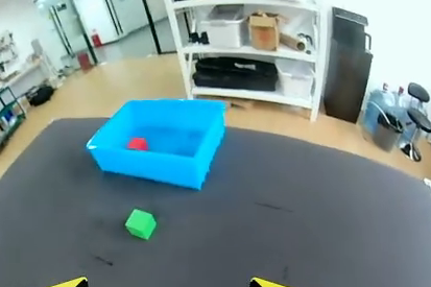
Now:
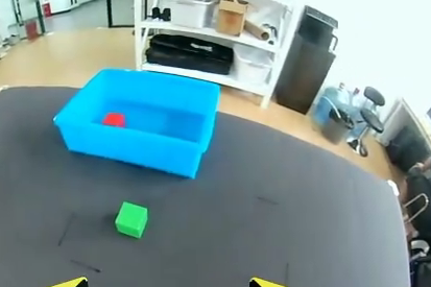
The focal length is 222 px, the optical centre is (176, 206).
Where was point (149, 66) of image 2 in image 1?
[198, 89]
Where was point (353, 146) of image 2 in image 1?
[406, 152]
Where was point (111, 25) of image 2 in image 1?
[159, 52]
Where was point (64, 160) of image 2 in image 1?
[95, 178]
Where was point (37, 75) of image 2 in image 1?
[93, 104]
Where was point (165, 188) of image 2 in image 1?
[175, 199]
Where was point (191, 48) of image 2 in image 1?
[235, 68]
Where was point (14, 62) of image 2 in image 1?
[70, 91]
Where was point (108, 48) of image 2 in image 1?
[160, 74]
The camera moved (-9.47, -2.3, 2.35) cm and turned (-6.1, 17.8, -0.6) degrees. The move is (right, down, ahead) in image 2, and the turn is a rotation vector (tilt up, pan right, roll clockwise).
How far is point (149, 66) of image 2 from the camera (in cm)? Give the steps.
In image 1: (198, 89)
Lens distortion: too large to triangulate
Estimated depth ~ 158.0 cm
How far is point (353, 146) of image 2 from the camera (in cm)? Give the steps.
In image 1: (406, 152)
Lens distortion: too large to triangulate
Estimated depth ~ 157.0 cm
